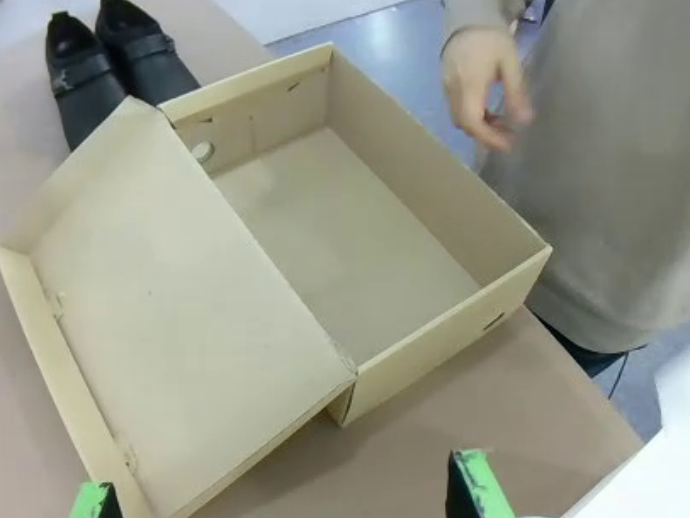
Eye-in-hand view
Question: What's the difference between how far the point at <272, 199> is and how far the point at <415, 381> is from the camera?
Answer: 10.9 cm

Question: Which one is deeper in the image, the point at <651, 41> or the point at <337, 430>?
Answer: the point at <337, 430>

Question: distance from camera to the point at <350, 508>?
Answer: 46.6 cm

